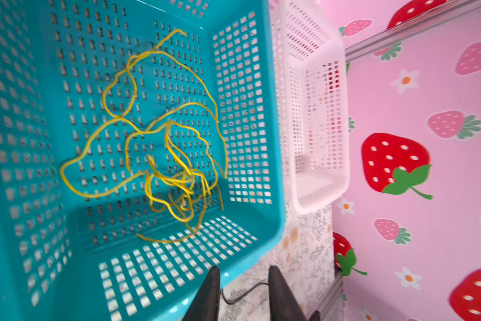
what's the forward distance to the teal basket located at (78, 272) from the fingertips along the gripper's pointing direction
0.055 m
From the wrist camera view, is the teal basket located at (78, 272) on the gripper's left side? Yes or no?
yes
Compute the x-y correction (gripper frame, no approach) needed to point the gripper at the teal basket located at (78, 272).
left by 0.157 m / down by 0.069 m
